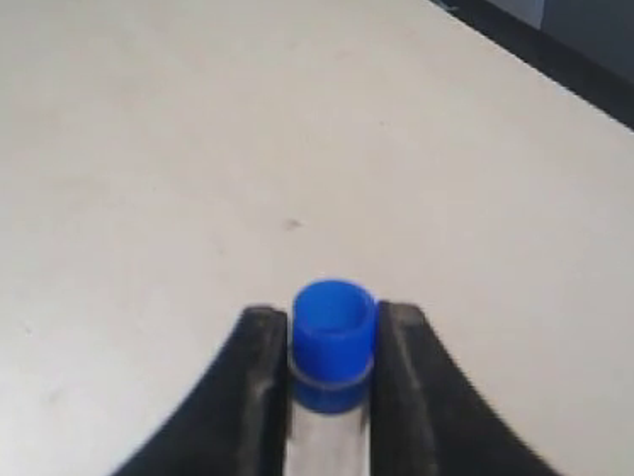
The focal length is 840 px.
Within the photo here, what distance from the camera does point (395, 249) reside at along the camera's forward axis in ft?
1.221

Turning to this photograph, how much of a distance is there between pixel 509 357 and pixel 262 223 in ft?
0.409

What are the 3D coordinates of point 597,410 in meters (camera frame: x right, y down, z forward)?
(0.101, 0.061, 0.310)

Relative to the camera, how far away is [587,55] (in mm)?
900

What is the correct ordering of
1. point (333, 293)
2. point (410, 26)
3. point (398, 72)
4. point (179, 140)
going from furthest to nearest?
point (410, 26) > point (398, 72) > point (179, 140) > point (333, 293)

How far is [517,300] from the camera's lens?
13.78 inches

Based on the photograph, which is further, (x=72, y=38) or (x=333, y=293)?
(x=72, y=38)

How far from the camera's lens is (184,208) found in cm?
39.1

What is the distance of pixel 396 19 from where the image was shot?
536mm

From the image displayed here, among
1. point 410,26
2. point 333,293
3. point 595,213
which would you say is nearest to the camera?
point 333,293

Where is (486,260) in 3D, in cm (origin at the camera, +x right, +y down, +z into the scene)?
(7.4, 1.0, 36.7)

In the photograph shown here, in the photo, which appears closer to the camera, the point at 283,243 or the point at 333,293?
the point at 333,293

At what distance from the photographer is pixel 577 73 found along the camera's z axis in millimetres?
854

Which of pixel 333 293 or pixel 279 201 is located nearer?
pixel 333 293

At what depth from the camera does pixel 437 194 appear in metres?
0.401

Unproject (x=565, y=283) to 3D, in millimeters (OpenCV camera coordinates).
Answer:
(105, 19, 357)

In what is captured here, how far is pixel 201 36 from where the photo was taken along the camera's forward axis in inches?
20.28

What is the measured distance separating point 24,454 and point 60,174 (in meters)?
0.156

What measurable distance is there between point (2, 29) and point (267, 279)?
0.279 metres

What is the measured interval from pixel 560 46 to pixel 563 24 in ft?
0.126

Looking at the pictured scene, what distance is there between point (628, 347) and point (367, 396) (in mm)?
241

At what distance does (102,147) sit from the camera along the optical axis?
427mm

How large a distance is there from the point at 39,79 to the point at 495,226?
270mm
